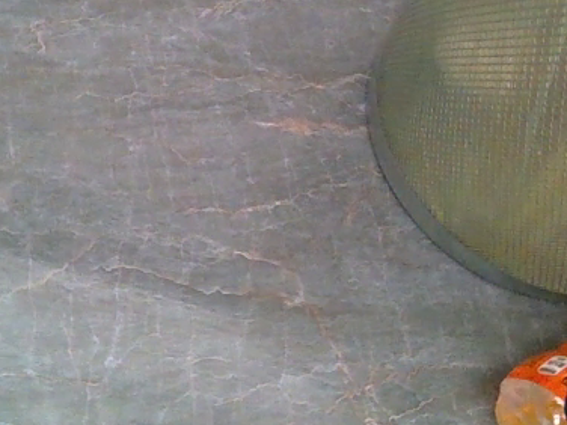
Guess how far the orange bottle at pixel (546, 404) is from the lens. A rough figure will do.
25 cm or so.
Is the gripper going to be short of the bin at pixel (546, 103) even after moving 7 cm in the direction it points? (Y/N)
Y
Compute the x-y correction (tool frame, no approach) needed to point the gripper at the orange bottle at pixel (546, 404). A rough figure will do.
Move 12 cm to the right and 13 cm down.
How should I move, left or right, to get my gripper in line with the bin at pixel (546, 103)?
Should be right.
